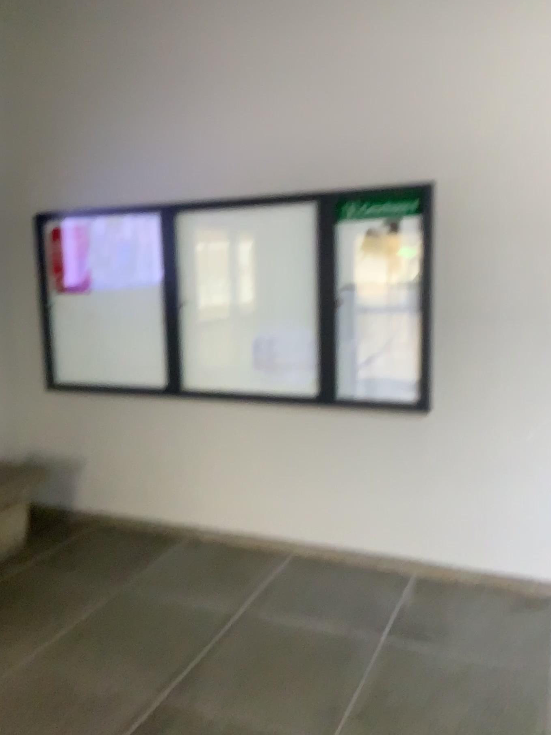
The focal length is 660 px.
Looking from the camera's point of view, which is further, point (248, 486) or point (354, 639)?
point (248, 486)

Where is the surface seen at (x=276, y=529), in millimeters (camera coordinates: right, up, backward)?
(2, -939, -3831)

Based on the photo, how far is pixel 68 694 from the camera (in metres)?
2.51

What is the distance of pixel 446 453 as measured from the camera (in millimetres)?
3357

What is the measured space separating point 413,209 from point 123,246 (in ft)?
5.79

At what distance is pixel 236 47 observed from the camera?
3501mm

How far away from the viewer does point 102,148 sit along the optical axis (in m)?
3.94

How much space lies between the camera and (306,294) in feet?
11.6

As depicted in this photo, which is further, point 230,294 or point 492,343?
point 230,294

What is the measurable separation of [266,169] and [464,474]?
1.90 m

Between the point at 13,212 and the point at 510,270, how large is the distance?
304cm

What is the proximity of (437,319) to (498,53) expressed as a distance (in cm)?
124

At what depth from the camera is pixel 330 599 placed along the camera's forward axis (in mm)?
3160

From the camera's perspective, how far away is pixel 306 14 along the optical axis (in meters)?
3.32

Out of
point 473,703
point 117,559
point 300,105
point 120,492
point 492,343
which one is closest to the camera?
point 473,703

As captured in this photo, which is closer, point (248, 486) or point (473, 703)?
point (473, 703)

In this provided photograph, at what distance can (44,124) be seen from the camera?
13.4 ft

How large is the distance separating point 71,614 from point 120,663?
0.50 metres

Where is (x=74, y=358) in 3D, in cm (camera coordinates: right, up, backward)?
(-130, 6, -426)

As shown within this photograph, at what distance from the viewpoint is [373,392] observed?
136 inches

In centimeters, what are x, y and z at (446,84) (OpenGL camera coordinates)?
(81, 134, -309)

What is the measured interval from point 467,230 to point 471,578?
5.64ft

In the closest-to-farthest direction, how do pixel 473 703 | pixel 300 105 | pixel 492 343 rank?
1. pixel 473 703
2. pixel 492 343
3. pixel 300 105
